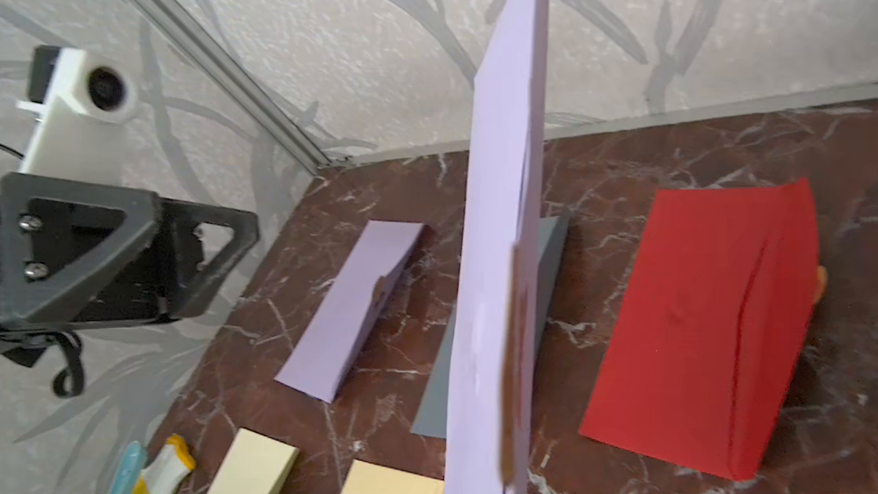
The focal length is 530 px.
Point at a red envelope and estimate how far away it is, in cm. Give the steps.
Pixel: (707, 344)
Endpoints: (667, 460), (756, 188)
Size in pixels = sqrt((756 - 667)^2 + (460 - 188)^2) = 286 px
Real size: about 21.8 cm
Depth = focal length * real size / size in pixels = 530 * 21.8 / 286 = 40.4 cm
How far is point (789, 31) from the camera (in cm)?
45.1
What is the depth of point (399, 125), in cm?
76.0
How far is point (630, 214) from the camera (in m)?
0.487
